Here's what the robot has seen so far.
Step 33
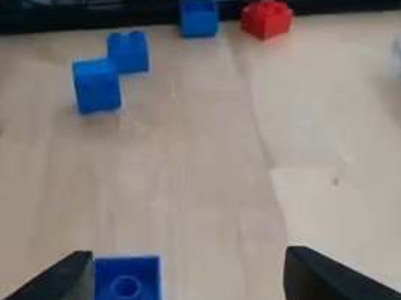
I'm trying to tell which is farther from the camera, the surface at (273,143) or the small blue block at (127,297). The surface at (273,143)
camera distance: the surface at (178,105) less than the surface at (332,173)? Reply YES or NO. NO
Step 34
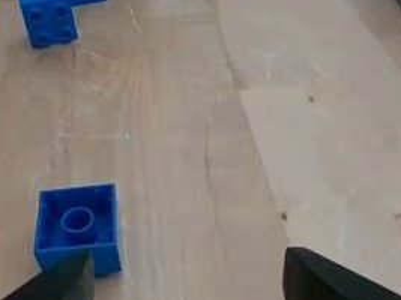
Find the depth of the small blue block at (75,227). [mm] 194 mm
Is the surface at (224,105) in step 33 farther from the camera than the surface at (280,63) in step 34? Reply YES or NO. YES
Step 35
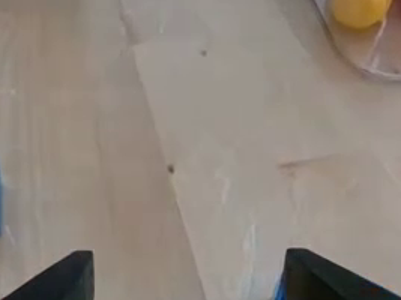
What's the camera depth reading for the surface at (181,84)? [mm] 250 mm
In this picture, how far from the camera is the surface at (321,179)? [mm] 215 mm
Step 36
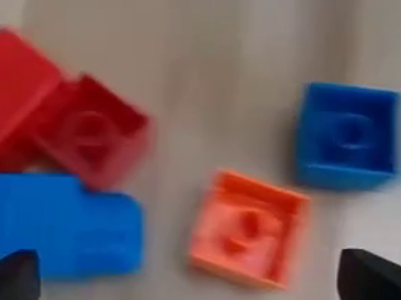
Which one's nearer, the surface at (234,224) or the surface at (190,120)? The surface at (234,224)
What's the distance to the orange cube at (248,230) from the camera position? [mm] 162 mm
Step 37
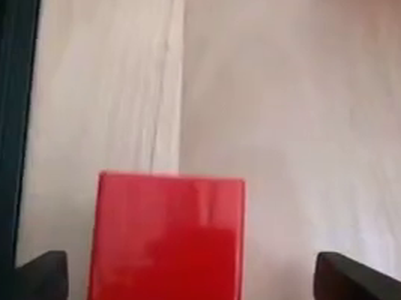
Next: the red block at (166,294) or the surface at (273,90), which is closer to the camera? The red block at (166,294)
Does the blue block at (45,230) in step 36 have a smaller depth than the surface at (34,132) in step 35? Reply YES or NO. YES
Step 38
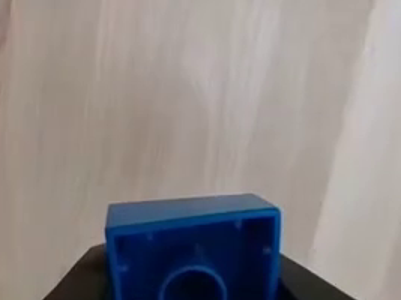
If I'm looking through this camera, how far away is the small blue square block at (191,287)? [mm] 92 mm
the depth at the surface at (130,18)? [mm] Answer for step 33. 461 mm
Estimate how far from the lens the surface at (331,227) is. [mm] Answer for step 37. 130 mm
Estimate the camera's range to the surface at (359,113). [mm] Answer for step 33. 357 mm
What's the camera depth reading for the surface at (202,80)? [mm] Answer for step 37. 142 mm
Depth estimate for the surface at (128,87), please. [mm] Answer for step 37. 142 mm
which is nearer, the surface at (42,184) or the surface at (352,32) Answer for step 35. The surface at (42,184)
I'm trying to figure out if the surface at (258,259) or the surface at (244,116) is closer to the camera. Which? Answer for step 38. The surface at (258,259)
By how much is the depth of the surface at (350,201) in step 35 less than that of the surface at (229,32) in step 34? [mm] 122 mm
